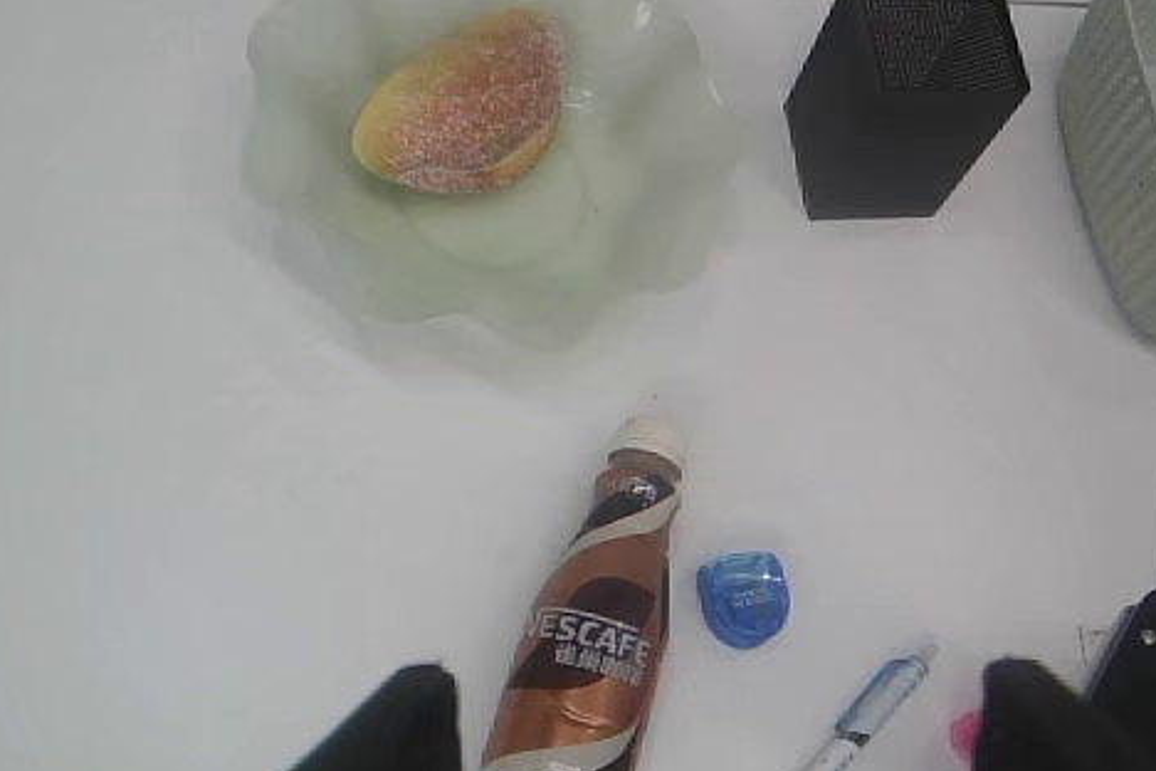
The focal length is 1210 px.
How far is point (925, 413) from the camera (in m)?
0.594
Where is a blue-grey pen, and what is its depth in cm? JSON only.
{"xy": [902, 673], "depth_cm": 53.5}
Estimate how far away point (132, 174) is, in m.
0.550
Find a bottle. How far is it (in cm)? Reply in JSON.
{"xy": [561, 752], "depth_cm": 44.1}
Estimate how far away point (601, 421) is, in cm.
55.6
